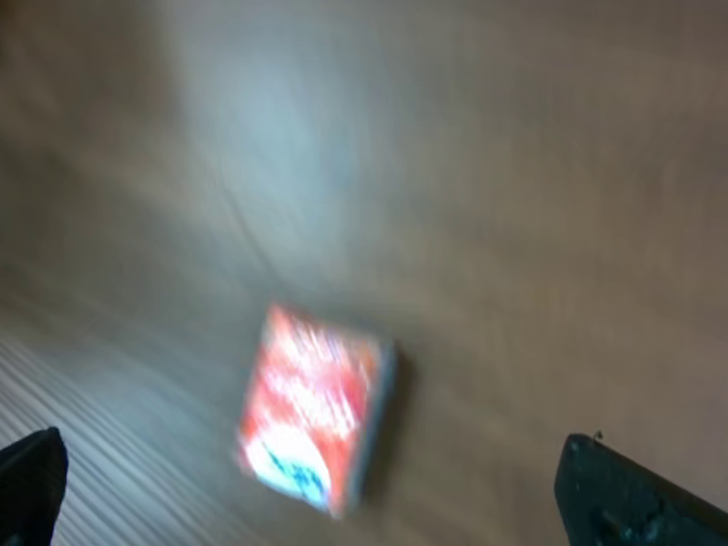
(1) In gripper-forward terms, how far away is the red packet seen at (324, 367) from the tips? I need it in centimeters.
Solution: about 10.8 centimeters
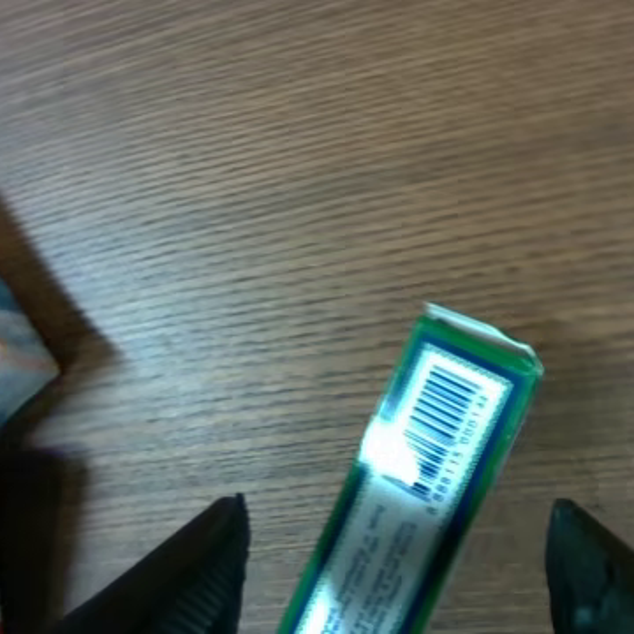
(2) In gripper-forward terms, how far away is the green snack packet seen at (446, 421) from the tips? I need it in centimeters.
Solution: about 1.4 centimeters
